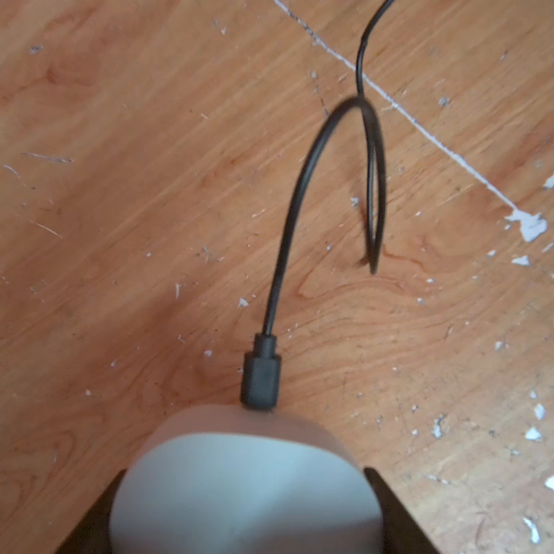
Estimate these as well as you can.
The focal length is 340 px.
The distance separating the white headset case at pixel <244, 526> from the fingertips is 2.7 centimeters.
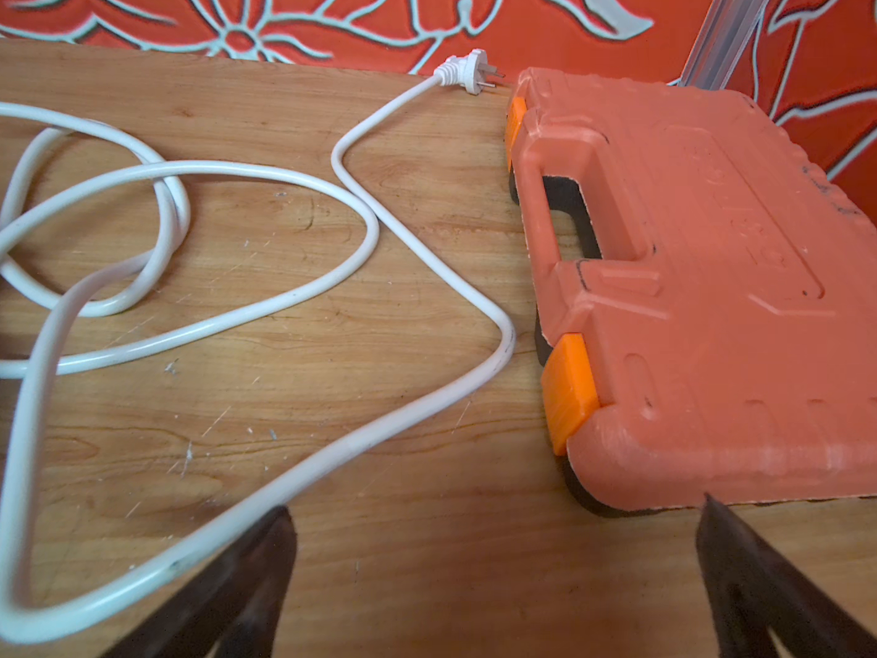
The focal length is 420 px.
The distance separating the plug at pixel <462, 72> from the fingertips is 35.9 centimeters.
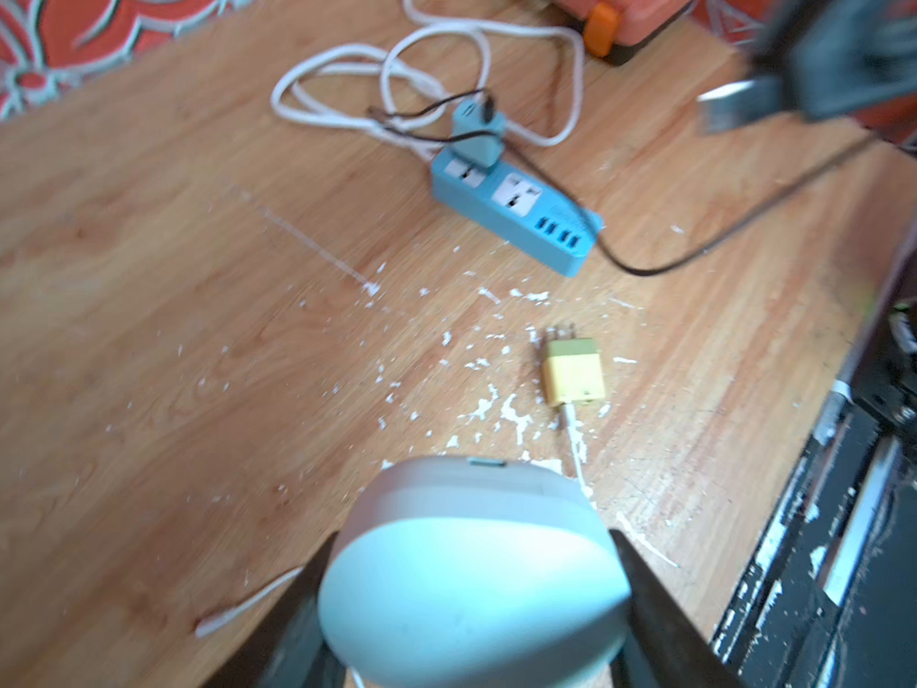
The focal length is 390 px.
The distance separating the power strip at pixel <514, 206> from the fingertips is 28.8 centimeters.
